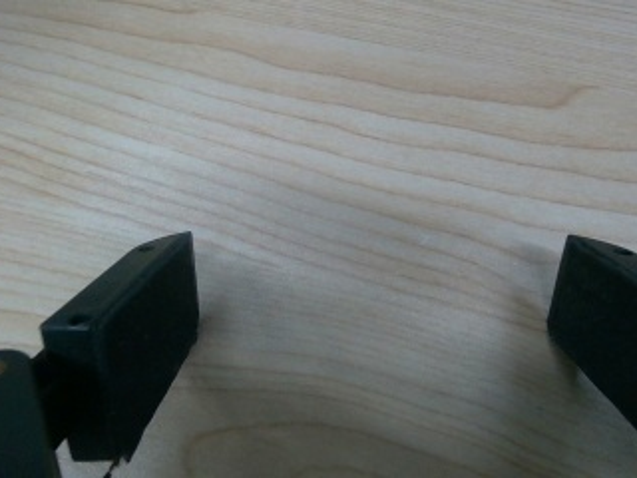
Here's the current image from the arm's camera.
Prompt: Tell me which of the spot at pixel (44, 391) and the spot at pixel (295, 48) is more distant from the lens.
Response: spot at pixel (295, 48)

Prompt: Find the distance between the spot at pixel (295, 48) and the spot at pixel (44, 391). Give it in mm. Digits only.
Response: 124

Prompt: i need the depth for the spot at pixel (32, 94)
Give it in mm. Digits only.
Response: 139

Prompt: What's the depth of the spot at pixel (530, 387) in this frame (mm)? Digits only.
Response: 95

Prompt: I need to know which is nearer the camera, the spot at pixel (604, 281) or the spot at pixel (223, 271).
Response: spot at pixel (604, 281)

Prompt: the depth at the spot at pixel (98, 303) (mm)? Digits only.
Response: 64

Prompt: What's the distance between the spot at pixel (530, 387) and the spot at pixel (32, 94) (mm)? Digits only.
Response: 165

